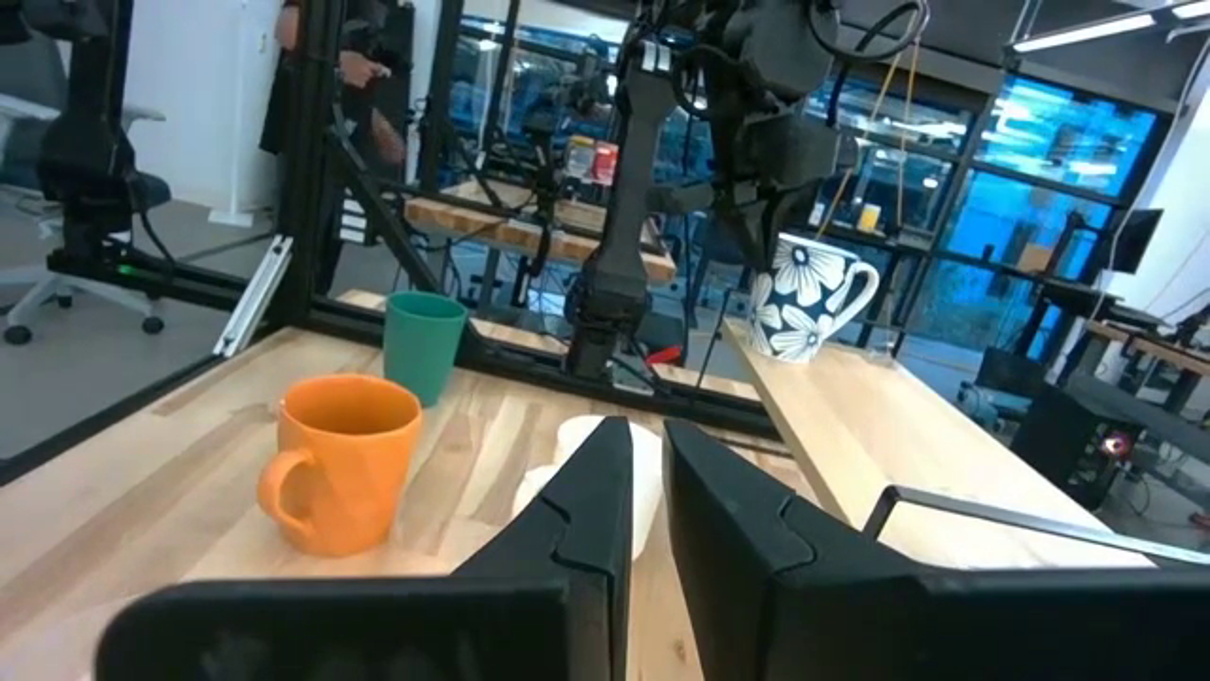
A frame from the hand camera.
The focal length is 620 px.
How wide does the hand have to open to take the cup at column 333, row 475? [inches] Probably around 3.2 in.
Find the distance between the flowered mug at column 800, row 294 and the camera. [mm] I'd say 534 mm.
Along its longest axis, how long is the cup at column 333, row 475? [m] Somewhere around 0.121 m.
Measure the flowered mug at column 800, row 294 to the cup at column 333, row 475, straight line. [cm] Close to 39.2 cm.
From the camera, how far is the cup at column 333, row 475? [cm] The cup at column 333, row 475 sits about 37.0 cm away.
